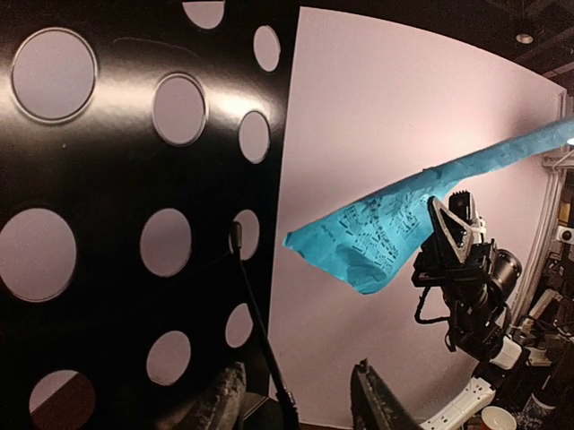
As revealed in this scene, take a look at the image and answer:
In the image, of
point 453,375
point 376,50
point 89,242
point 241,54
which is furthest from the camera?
point 453,375

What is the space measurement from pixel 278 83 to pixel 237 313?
0.10 metres

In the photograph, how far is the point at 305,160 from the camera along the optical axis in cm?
58.1

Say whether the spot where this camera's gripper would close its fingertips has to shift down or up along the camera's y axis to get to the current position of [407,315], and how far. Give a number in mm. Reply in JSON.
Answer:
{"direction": "down", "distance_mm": 148}

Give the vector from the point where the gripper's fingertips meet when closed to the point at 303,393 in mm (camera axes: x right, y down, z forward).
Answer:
(18, 364, 566)

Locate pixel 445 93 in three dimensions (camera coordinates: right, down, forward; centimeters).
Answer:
(30.5, -26.6, 52.6)

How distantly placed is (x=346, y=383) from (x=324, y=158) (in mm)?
518

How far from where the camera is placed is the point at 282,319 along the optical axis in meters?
0.64

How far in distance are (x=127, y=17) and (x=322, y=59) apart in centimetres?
56.7

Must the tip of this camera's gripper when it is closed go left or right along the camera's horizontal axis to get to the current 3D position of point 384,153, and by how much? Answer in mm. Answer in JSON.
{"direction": "right", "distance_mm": 172}

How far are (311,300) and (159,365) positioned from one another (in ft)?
1.82

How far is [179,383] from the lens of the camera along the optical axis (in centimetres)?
9.4

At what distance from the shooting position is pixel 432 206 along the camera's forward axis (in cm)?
29.1

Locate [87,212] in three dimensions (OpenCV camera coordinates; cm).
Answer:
(-5.0, -0.3, 6.1)

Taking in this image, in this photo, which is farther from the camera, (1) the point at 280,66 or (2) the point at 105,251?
(1) the point at 280,66

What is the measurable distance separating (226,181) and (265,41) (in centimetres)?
6.5

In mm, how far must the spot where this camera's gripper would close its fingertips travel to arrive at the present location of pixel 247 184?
77

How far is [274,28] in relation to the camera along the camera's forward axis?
11.9 cm

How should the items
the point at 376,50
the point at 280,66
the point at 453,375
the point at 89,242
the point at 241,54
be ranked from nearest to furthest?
the point at 89,242, the point at 241,54, the point at 280,66, the point at 376,50, the point at 453,375

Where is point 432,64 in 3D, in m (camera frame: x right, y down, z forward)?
(0.282, -0.329, 0.518)

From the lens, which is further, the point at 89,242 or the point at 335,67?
the point at 335,67

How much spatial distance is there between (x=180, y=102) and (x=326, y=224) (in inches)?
4.54

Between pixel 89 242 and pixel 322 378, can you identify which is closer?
pixel 89 242

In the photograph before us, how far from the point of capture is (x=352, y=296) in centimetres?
61.3

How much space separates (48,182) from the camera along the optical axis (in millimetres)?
51

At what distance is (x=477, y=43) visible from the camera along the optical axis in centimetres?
153.1

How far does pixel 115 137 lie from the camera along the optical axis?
6.5 cm
